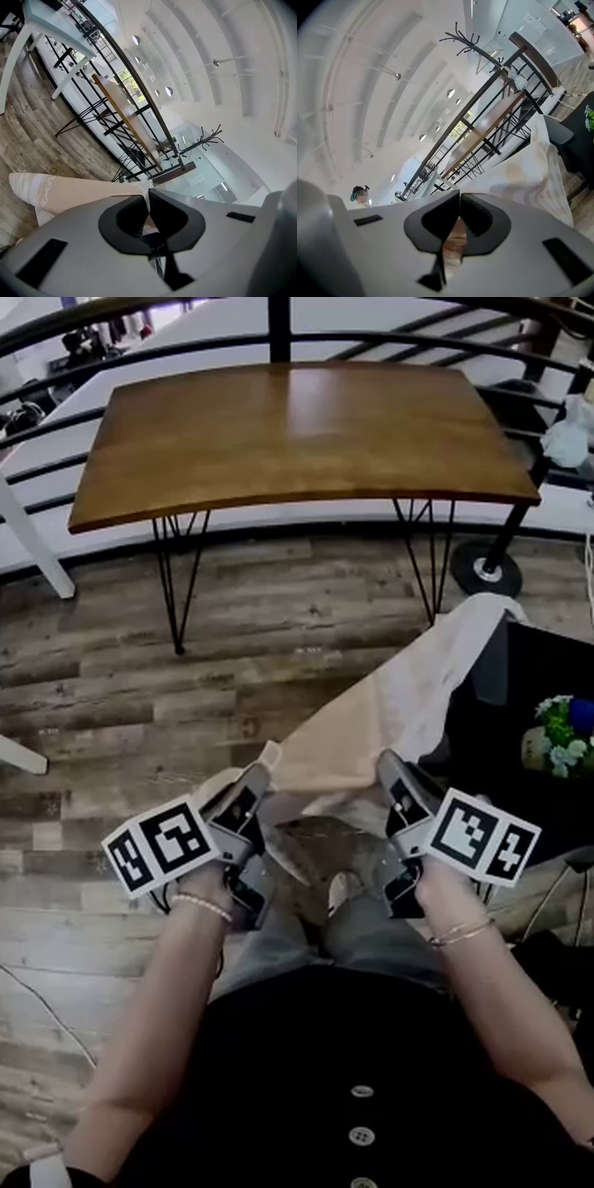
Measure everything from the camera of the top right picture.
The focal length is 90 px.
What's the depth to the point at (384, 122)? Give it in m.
2.97 metres
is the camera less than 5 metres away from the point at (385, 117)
yes
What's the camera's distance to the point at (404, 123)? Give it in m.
3.82 metres
